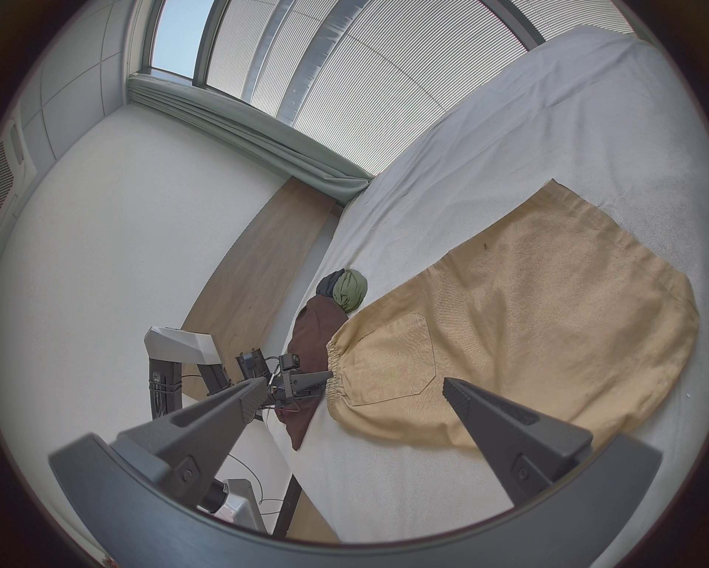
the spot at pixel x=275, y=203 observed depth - 1133 millimeters.
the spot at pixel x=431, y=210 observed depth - 409 millimeters.
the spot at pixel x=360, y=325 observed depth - 350 millimeters.
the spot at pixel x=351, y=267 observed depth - 661 millimeters.
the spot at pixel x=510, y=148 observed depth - 260 millimeters.
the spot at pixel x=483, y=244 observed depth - 225 millimeters.
